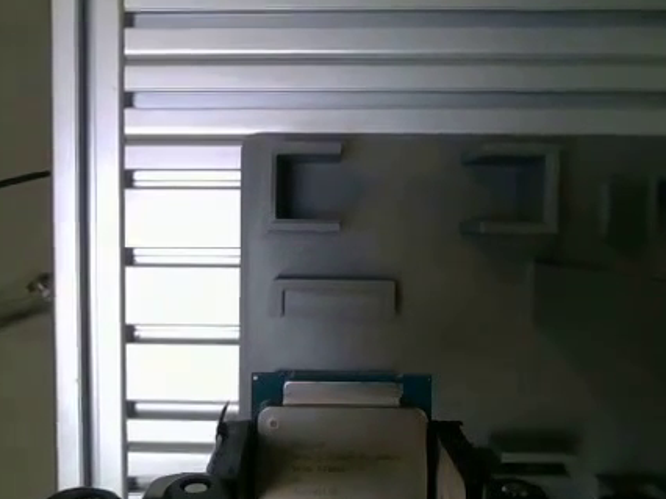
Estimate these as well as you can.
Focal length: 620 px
1. Can you tell if the point at <591, 313> is more than 100 mm away from the camera? Return a boolean.
True
2. How far from the camera would you say the point at <277, 83> is in mm? Just the number.
308
3. What distance separates the point at <68, 430> from the camera in mm? Just the number.
310
4. Find the depth of the point at <543, 132>. (Unit: mm) Just the number.
312
5. Estimate the camera's range to the point at <652, 183>. (Unit: mm) Just the number.
272
6. Work out how far the point at <458, 47> is from the camera's viewpoint. (Unit: mm) Just the number.
310
7. please estimate depth for the point at <493, 21>
(Unit: mm) Just the number.
310
8. Determine the distance from the point at <543, 132> to the point at <458, 47>. (Unit: mm) Just the number.
59
